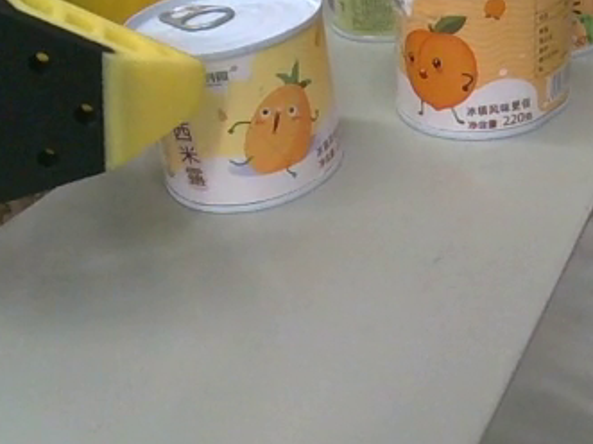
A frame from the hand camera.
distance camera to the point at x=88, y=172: 206 millimeters.
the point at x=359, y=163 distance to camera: 276 millimeters.
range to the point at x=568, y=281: 217 millimeters.
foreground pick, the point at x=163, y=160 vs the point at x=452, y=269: The point at x=452, y=269.
